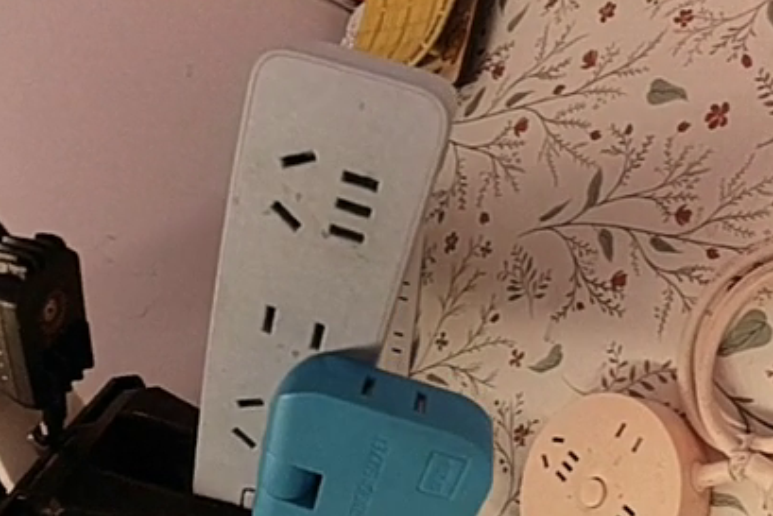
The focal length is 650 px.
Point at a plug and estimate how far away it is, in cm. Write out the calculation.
Position in the image: (371, 477)
Endpoints: (265, 435), (480, 507)
Apparent size = sqrt((480 - 265)^2 + (507 - 435)^2) = 227 px
Actual size: about 5.4 cm
Depth = focal length * actual size / apparent size = 650 * 5.4 / 227 = 15.5 cm
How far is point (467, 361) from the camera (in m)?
0.445
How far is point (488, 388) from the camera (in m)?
0.422
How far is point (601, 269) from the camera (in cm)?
36.6
